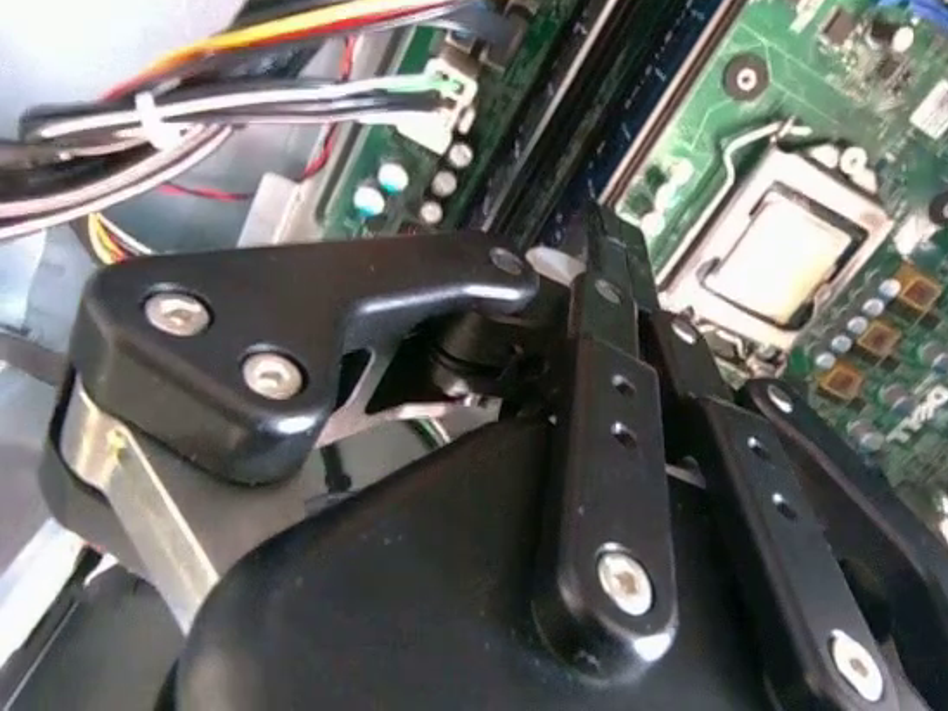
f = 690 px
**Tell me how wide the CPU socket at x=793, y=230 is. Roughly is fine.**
6 cm

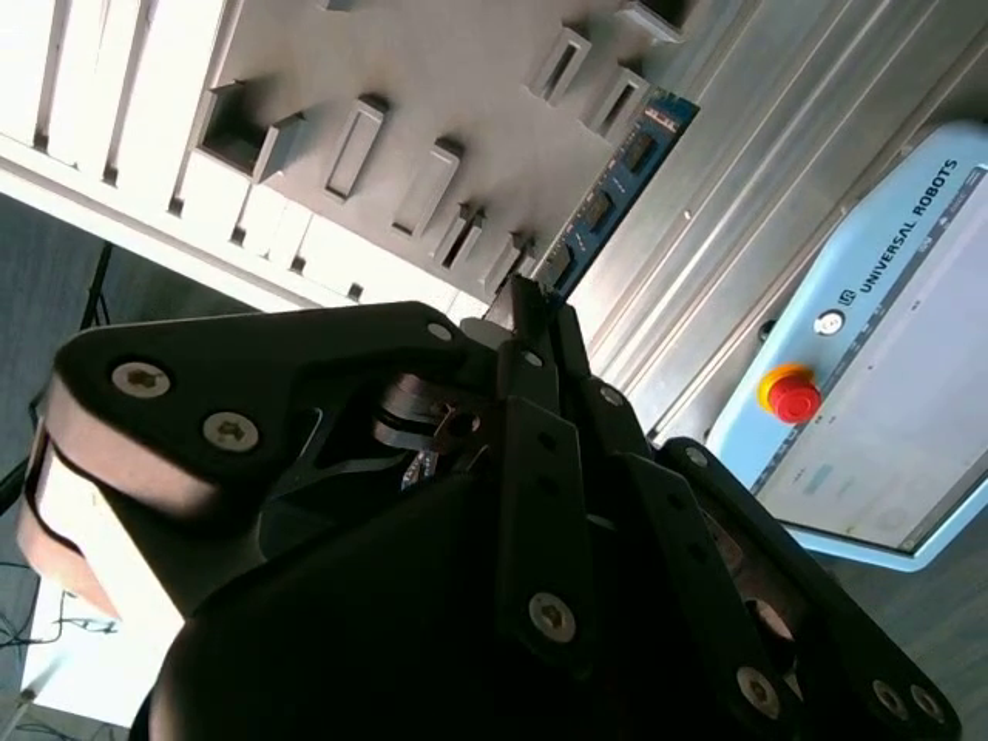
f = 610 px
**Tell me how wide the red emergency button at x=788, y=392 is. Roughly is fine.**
3 cm

